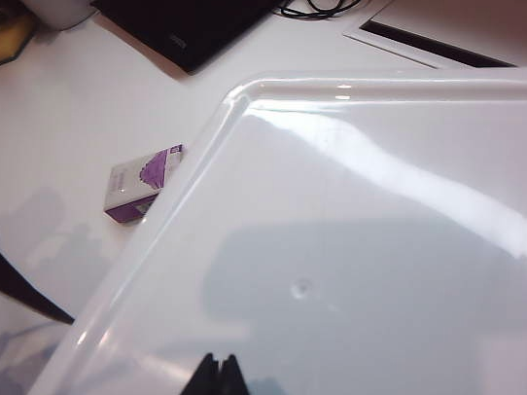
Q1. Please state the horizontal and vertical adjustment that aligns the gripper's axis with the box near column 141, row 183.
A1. left by 10.3 cm, down by 10.7 cm

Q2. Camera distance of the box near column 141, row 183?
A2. 38.6 cm

